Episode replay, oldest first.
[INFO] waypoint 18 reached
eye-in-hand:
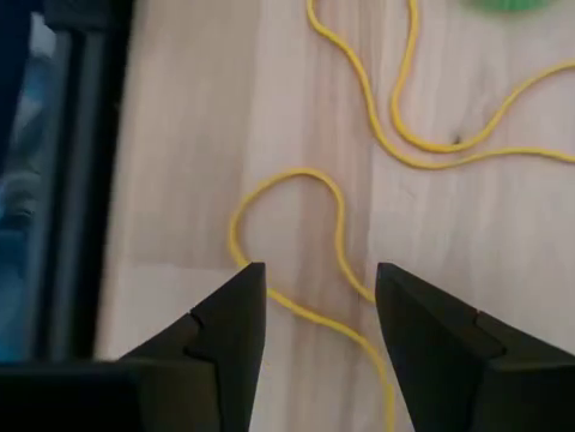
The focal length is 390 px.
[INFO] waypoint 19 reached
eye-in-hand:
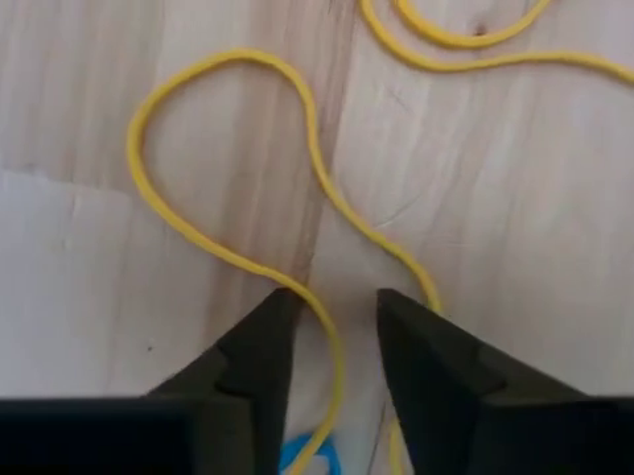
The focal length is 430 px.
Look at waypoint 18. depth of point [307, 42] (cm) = 14
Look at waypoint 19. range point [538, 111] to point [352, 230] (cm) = 5
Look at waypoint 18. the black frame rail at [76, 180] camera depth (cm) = 14
